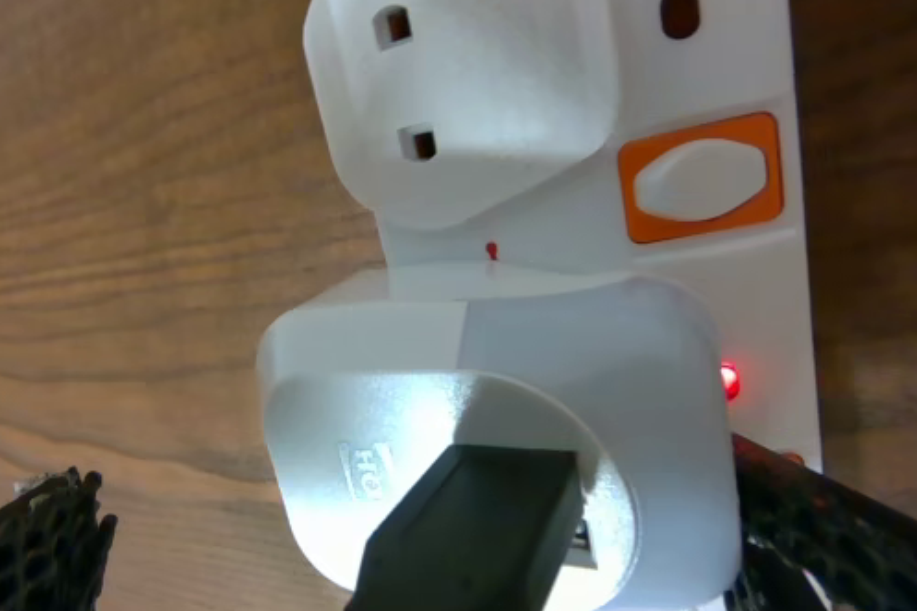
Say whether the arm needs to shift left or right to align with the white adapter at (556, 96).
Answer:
right
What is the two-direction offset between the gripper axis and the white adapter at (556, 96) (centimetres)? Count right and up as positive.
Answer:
[2.5, 6.0]
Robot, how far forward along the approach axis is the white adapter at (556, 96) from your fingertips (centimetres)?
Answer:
1.6
